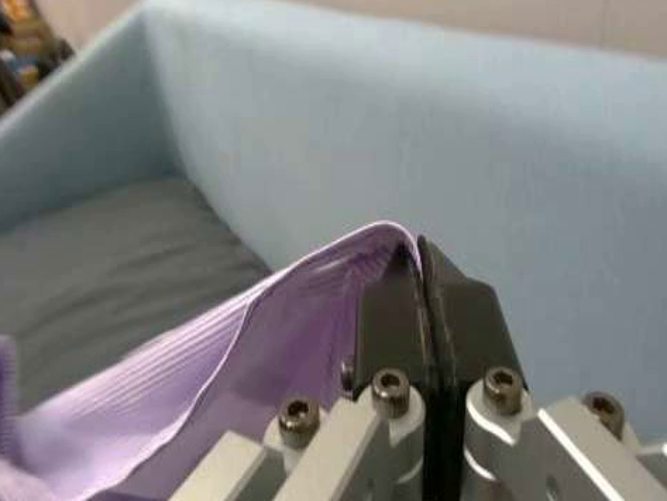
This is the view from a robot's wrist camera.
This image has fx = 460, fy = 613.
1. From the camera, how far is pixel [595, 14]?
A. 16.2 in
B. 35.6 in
A. 16.2 in
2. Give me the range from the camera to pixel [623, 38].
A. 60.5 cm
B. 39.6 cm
B. 39.6 cm
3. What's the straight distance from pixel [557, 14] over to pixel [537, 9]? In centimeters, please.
2.3 cm.
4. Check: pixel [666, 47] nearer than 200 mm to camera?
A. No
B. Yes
A. No
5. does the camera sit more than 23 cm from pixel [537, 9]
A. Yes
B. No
A. Yes
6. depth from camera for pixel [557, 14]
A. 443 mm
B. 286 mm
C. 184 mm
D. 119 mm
A. 443 mm
